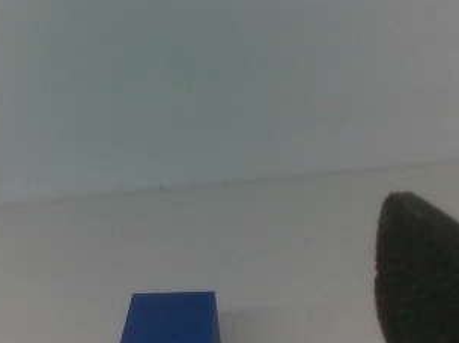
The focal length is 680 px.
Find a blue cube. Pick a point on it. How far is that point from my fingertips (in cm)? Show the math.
Where the fingertips would meet: pixel (169, 253), depth ≈ 11.9 cm
Blue cube: pixel (172, 321), depth ≈ 38.2 cm
Ahead = object depth − fingertip depth = 38.2 − 11.9 = 26.3 cm
Right of the fingertips ≈ 1.0 cm
Down from the fingertips ≈ 10.6 cm
Distance = √(ahead² + right² + down²) = √(26.3² + 1.0² + 10.6²) = 28.4 cm
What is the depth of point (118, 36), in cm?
61.3
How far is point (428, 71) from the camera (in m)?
0.617
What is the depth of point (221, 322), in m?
0.459
